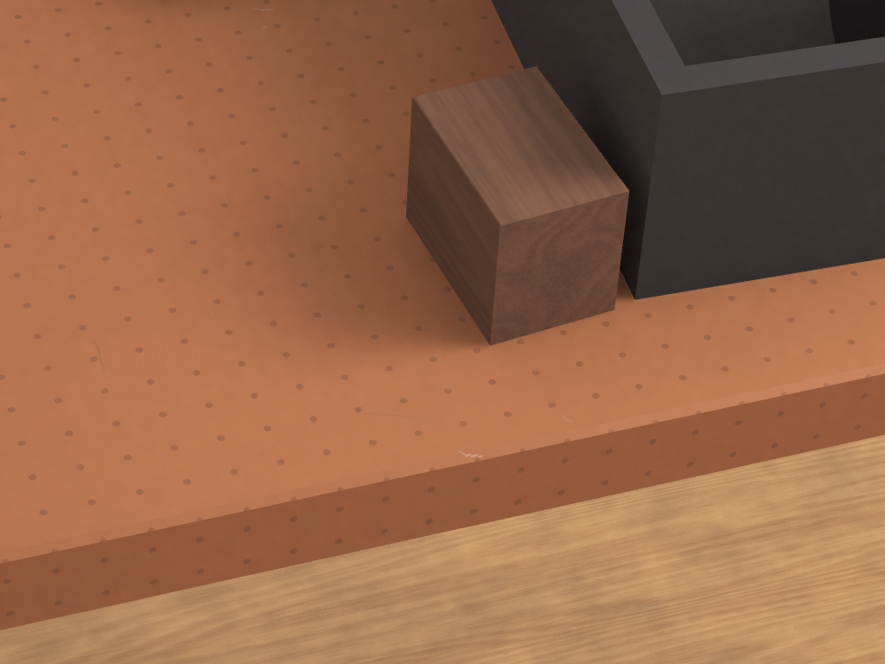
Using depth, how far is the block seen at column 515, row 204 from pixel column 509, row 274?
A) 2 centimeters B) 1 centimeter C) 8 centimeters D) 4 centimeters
A
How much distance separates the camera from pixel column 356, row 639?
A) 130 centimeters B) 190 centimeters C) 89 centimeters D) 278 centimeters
B
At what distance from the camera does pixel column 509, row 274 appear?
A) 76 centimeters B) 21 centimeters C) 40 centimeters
A
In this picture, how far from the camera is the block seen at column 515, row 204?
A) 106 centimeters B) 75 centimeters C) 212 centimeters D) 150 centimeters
B
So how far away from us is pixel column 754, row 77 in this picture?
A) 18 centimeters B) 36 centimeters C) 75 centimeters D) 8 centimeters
C
